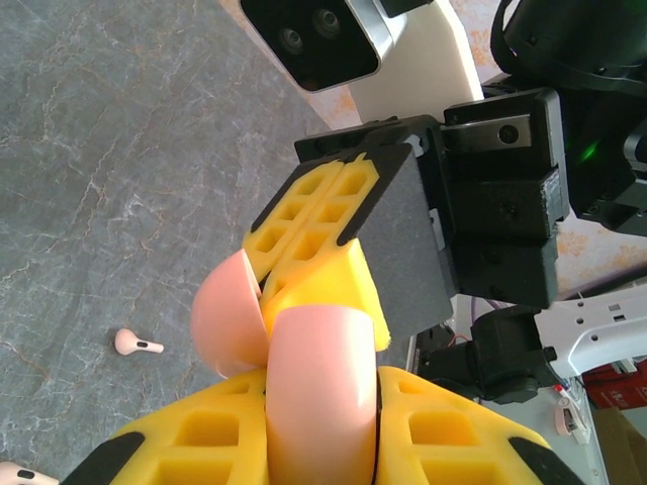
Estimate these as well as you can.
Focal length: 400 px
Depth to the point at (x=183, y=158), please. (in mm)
371
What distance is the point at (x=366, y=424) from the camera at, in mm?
65
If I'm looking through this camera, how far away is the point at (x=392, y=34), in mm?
125
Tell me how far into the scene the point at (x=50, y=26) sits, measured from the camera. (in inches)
13
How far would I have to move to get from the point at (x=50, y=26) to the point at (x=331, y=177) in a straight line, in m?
0.34
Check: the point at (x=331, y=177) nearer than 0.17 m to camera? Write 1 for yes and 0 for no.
1
